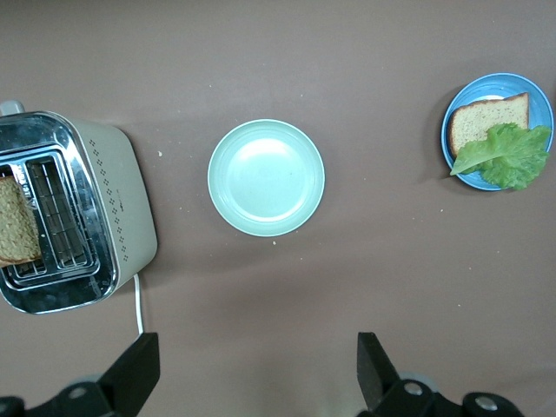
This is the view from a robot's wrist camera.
Q1. What's the blue plate at column 265, row 167's width?
1. 0.106 metres
2. 0.371 metres
3. 0.198 metres
A1. 3

Q2. Quick check: how far is the blue plate at column 265, row 167 from the lettuce at column 512, row 155?
1. 0.423 metres
2. 0.696 metres
A2. 1

